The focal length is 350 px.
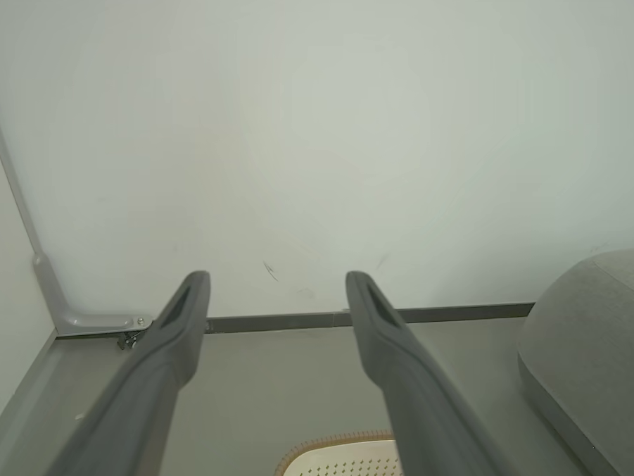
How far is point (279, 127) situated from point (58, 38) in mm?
415

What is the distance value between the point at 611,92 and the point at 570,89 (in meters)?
0.095

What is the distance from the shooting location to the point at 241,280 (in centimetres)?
80.0

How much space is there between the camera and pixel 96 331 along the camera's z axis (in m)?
0.720

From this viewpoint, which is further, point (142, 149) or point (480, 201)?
point (480, 201)

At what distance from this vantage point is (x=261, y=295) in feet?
2.713

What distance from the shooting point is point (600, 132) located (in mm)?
768

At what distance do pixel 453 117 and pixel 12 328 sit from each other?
0.948m

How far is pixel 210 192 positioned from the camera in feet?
2.300

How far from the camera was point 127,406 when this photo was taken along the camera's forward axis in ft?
0.185

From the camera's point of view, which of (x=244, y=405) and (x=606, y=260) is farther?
(x=244, y=405)

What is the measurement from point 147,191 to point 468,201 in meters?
0.701

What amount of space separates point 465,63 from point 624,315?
0.497 m

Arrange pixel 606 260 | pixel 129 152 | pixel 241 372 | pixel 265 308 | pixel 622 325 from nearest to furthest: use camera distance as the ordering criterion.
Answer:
pixel 622 325 < pixel 606 260 < pixel 129 152 < pixel 241 372 < pixel 265 308

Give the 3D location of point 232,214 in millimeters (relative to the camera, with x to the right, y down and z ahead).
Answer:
(-183, -51, 728)

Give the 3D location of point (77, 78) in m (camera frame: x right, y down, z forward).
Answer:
(-0.432, -0.291, 0.581)

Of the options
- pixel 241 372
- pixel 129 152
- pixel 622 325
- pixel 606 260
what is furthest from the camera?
pixel 241 372

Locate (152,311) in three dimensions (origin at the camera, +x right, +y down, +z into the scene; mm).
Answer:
(-404, 180, 792)

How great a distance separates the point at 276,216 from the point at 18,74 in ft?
1.790

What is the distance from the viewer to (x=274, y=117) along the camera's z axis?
0.661 metres

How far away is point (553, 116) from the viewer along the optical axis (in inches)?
29.07

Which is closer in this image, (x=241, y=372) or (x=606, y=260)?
(x=606, y=260)

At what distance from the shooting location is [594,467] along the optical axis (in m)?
0.547
